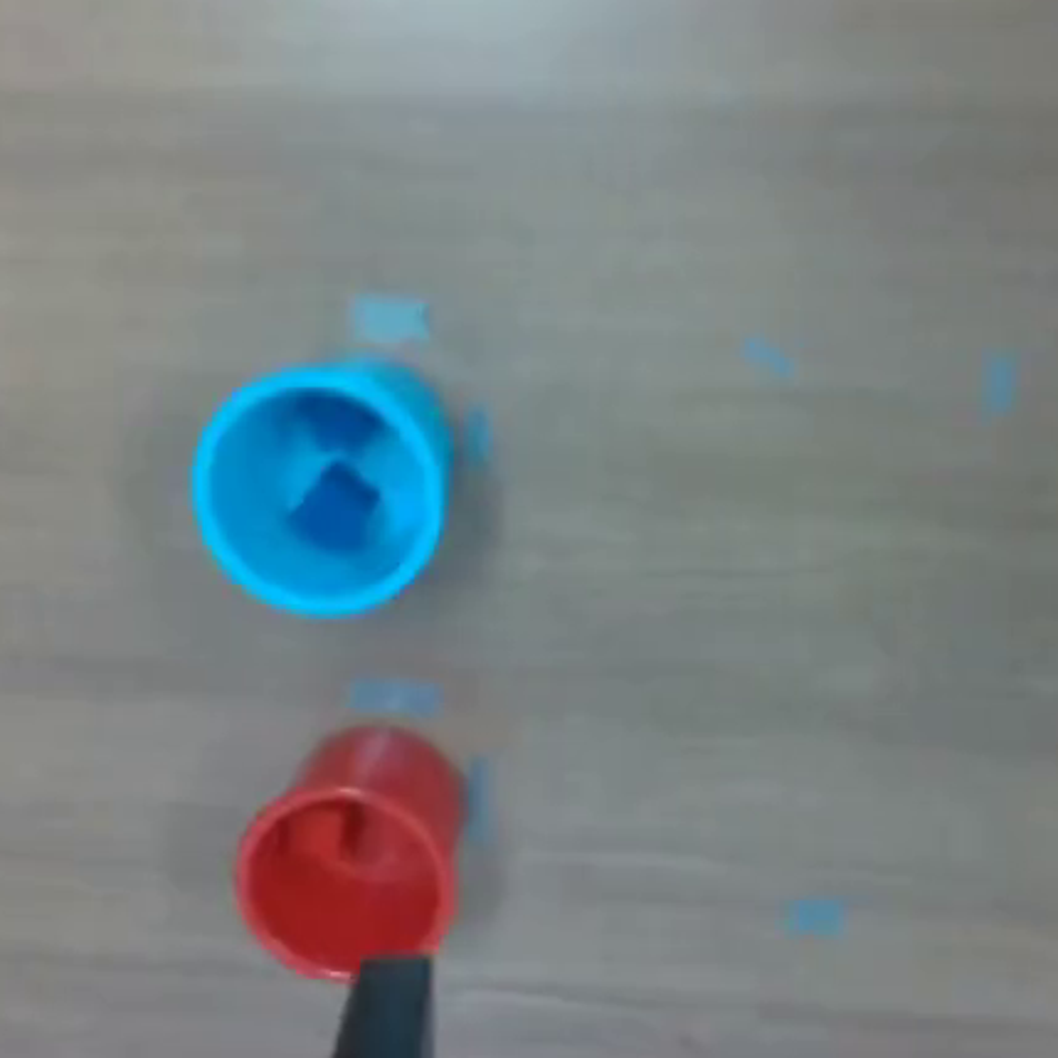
Edge to edge, how wide is the blue cup seen at (x=324, y=459)? Report lengths in inches. Return JSON. Answer: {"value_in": 4.0}
Width of the red cup seen at (x=346, y=859) please. Report lengths in inches. Return JSON. Answer: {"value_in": 3.5}
